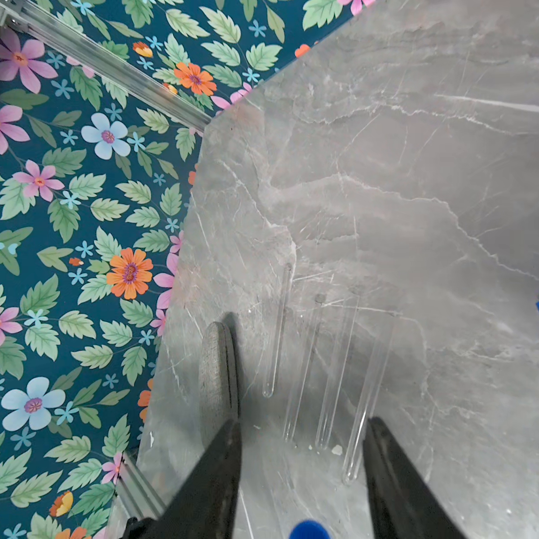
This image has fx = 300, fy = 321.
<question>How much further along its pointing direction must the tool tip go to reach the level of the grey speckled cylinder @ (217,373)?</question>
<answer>24.2 cm</answer>
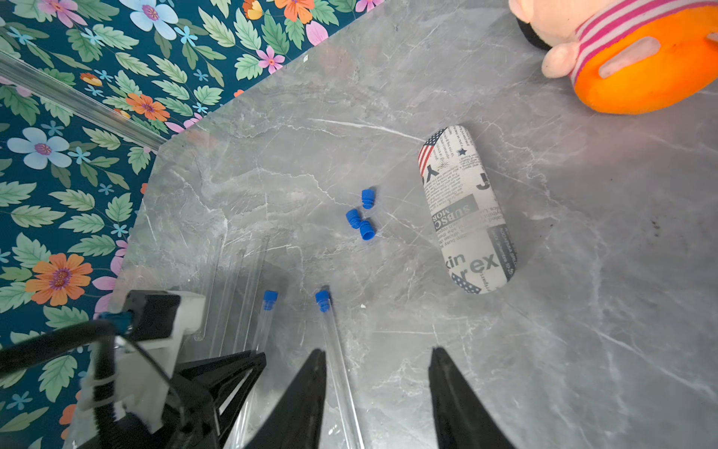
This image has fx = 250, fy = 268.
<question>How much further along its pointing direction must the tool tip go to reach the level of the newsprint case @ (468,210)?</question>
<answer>13.4 cm</answer>
